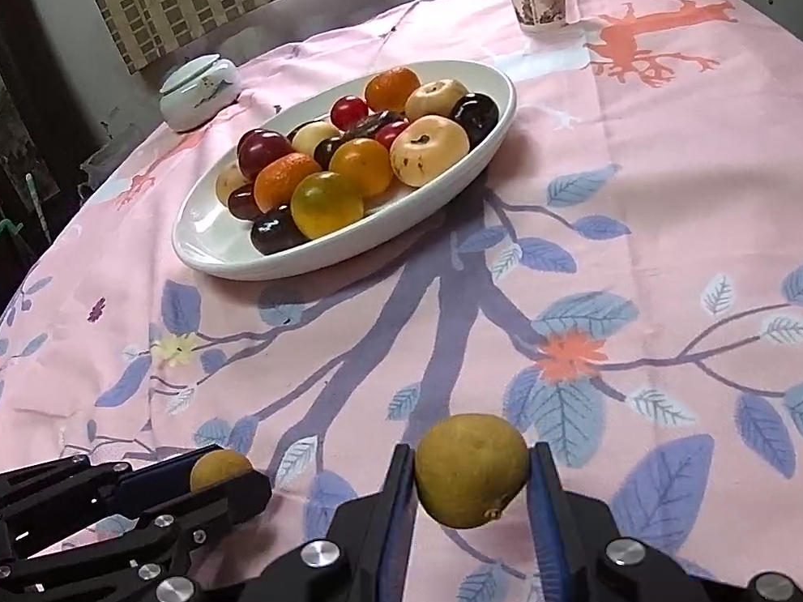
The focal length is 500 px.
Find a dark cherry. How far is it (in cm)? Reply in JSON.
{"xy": [474, 113], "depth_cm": 28.2}
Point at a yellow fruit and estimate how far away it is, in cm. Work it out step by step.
Position in the image: (470, 463)
Opposite edges: (415, 471), (528, 471)
Span in pixels = 528 - 415 = 113 px
Actual span: about 2.6 cm
Distance = focal length * actual span / span in pixels = 500 * 2.6 / 113 = 11.5 cm
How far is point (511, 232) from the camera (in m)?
0.249
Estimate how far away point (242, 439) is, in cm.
20.5
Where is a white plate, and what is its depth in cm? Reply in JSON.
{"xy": [208, 236], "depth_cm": 31.6}
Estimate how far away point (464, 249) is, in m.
0.249
